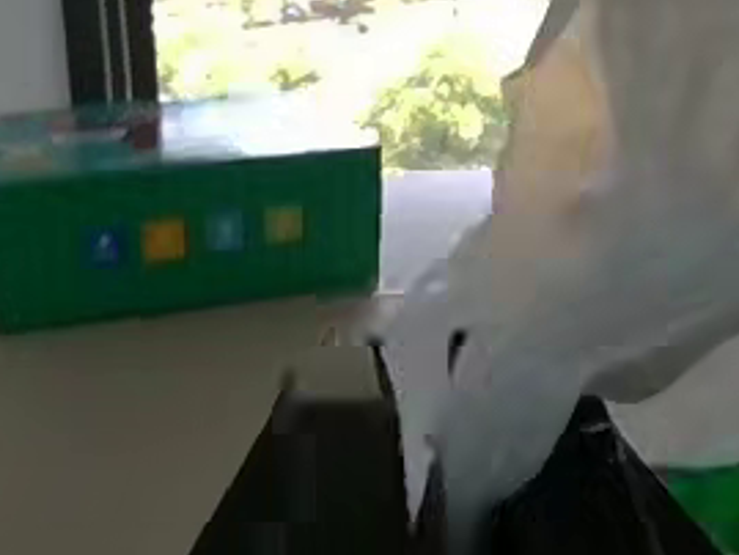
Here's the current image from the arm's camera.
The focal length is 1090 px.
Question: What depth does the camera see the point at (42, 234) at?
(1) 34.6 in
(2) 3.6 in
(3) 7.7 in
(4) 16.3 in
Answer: 4

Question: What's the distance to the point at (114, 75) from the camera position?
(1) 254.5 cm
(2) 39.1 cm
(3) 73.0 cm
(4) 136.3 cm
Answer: 3

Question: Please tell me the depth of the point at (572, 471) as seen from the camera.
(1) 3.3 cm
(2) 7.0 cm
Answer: 2

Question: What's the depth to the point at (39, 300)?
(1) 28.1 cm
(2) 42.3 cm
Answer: 2

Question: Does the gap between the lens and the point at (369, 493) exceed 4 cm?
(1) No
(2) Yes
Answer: 2

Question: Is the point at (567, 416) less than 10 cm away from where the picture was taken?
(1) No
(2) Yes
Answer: 2

